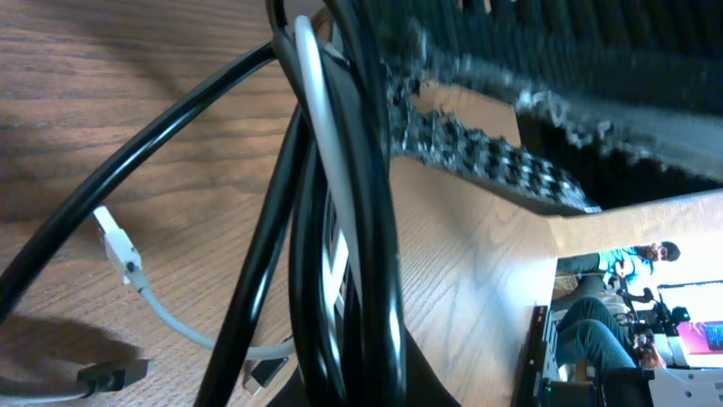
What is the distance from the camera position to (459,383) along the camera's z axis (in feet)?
1.229

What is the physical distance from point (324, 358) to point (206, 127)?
17.9cm

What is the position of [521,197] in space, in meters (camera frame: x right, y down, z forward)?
(0.044, -0.002, 0.103)

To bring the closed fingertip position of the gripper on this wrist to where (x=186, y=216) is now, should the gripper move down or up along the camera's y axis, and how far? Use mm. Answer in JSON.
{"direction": "up", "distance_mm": 27}

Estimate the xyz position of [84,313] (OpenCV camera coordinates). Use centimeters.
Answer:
(-11.1, 4.4, 14.4)

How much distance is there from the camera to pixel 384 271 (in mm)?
62

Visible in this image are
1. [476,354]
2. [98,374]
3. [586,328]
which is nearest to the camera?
[98,374]

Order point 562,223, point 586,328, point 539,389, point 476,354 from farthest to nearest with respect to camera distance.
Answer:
point 586,328, point 562,223, point 539,389, point 476,354

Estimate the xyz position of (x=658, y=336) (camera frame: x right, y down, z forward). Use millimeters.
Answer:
(1558, 703, 1924)

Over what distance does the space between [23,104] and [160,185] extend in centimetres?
5.9

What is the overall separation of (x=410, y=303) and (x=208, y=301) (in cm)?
19.9

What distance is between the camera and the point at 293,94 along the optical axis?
0.274 metres

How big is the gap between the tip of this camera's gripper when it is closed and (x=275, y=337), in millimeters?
135

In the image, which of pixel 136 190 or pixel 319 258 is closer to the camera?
pixel 319 258

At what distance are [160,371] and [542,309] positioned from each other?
0.670 meters

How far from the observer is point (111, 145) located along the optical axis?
166 mm

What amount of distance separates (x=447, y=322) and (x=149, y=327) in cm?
30.0

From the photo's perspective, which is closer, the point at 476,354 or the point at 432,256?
the point at 432,256

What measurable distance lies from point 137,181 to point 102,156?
0.057 ft

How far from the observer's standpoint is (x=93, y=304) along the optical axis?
0.147 meters

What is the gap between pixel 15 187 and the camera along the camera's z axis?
136mm

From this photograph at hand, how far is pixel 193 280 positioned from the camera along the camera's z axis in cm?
18.2

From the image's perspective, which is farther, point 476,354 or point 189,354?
point 476,354

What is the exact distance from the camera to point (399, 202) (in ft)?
1.189

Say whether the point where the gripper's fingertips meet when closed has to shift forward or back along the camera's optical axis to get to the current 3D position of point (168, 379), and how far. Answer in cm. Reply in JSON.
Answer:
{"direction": "forward", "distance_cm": 6.8}

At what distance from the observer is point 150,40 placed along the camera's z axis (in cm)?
19.3

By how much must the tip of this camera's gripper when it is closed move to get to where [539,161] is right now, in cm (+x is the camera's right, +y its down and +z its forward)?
(5.1, -4.6, 0.9)
